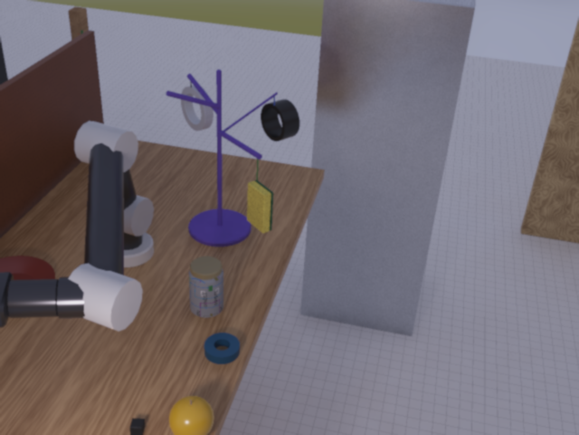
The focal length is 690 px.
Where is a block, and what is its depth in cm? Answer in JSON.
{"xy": [137, 426], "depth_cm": 120.0}
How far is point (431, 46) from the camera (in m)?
2.041
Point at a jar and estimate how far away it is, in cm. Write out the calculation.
Pixel: (206, 286)
Edge pixels: (206, 256), (206, 317)
Apparent span = 317 - 256 = 61 px
Real span ≈ 12.9 cm
Depth = focal length × real span / apparent span = 690 × 12.9 / 61 = 145.9 cm
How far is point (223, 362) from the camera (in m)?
1.361
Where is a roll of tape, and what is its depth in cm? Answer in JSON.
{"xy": [190, 111], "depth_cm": 171.9}
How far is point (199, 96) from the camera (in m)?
1.637
